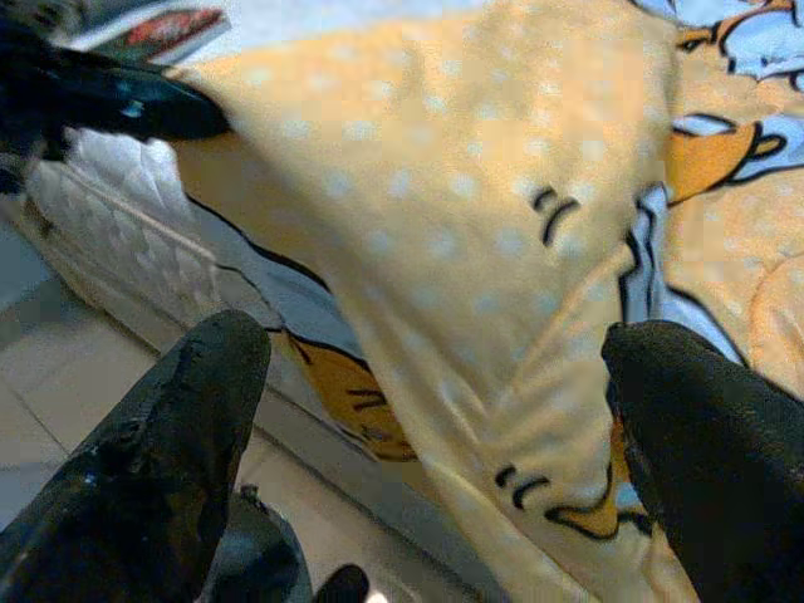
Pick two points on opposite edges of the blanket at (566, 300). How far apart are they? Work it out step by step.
Real size ≈ 28.7 cm
Opposite edges: (275, 300), (793, 300)
Apparent size = 793 - 275 = 518 px
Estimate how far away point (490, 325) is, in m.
0.23
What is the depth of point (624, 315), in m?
0.24
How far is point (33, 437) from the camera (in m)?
0.93
